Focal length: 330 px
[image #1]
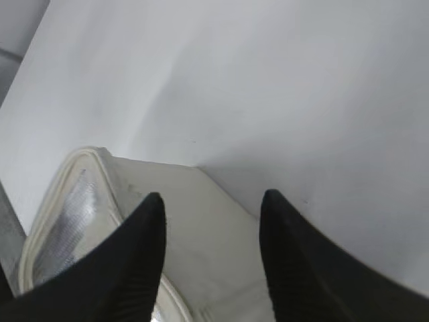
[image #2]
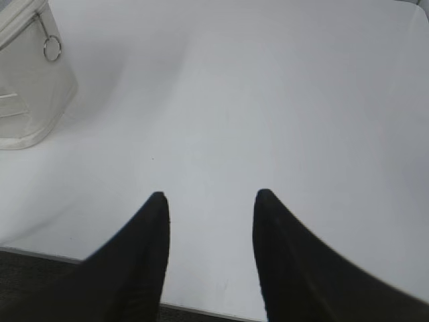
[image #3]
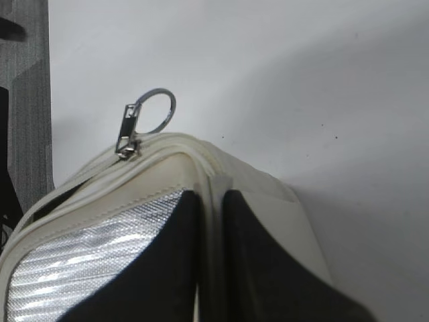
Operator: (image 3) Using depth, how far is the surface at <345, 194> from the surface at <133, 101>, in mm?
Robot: 208 mm.
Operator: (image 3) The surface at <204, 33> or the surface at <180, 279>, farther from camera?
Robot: The surface at <204, 33>.
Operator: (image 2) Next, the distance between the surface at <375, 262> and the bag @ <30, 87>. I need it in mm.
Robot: 391 mm.
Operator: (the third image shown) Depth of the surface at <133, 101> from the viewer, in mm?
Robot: 313 mm.
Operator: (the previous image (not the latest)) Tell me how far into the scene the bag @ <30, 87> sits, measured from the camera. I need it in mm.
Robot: 359 mm.
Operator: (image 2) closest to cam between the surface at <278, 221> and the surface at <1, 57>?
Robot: The surface at <278, 221>.
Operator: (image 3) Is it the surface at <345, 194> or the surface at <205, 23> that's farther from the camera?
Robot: The surface at <205, 23>.
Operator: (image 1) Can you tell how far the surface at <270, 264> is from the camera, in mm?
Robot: 105 mm.
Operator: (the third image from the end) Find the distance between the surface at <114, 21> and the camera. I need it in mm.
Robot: 441 mm.
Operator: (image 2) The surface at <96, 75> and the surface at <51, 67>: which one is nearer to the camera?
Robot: The surface at <51, 67>.
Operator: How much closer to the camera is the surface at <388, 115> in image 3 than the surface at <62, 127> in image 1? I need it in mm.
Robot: 294 mm.
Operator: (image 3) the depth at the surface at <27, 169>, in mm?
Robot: 1744 mm.
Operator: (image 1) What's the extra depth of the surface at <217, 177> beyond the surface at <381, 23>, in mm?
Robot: 70 mm.
